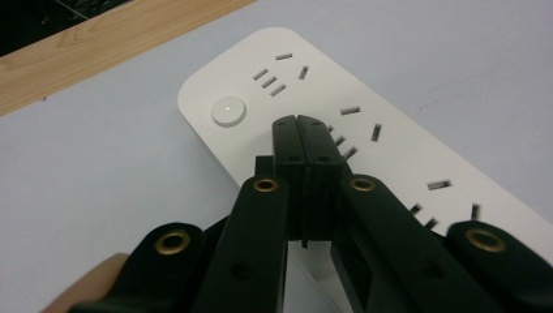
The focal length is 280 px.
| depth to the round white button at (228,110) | 12.7 centimeters. |
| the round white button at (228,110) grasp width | 1.6 centimeters. |
